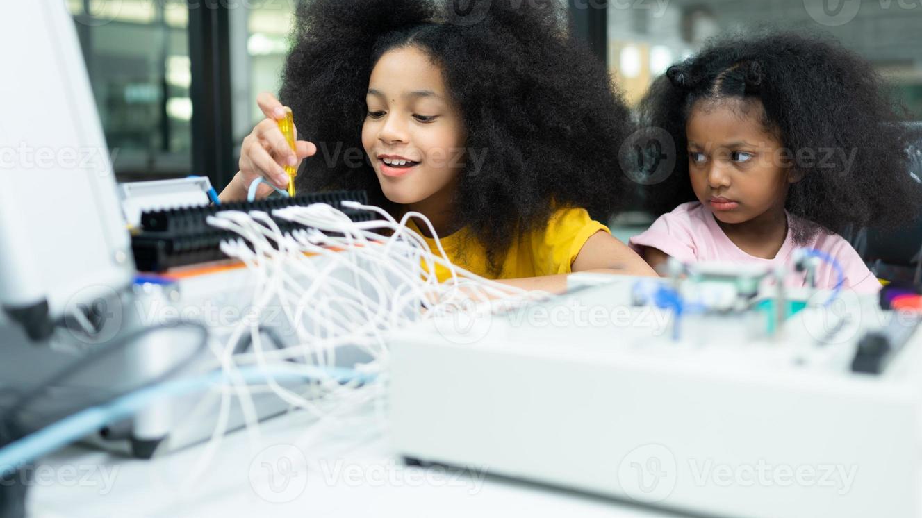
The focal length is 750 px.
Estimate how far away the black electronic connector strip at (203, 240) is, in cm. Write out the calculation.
Endpoints: (131, 242), (381, 216)
Physical size ≈ 20.1 cm
Apparent size = sqrt((381 - 131)^2 + (242 - 216)^2) = 251 px
Depth = focal length * physical size / apparent size = 750 * 20.1 / 251 = 60.1 cm
